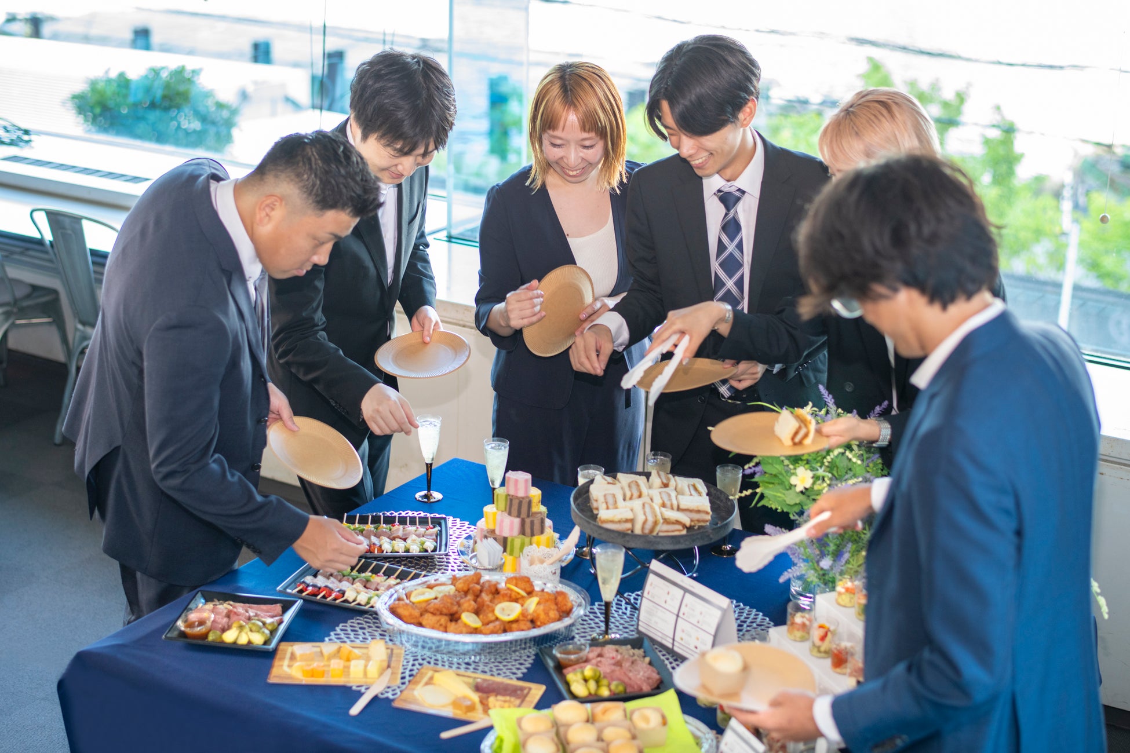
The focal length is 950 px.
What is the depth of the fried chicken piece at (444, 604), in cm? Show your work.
Opposite edges: (425, 606), (459, 610)
True size ≈ 6.1 cm
Size in the image = √((459 - 425)² + (610 - 606)²) = 34 px
Depth = focal length × true size / size in the image = 950 × 6.1 / 34 = 170.4 cm
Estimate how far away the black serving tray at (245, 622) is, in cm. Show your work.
Opposite edges: (163, 636), (300, 601)
True size ≈ 25.6 cm
Size in the image = √((300 - 163)² + (636 - 601)²) = 141 px
Depth = focal length × true size / size in the image = 950 × 25.6 / 141 = 172.5 cm
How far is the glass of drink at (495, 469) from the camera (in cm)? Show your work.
Opposite edges: (492, 437), (492, 501)
True size ≈ 15.0 cm
Size in the image = 501 - 437 = 64 px
Depth = focal length × true size / size in the image = 950 × 15.0 / 64 = 222.7 cm
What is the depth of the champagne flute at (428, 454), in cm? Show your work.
Opposite edges: (428, 414), (428, 503)
True size ≈ 21.6 cm
Size in the image = 503 - 414 = 89 px
Depth = focal length × true size / size in the image = 950 × 21.6 / 89 = 230.6 cm
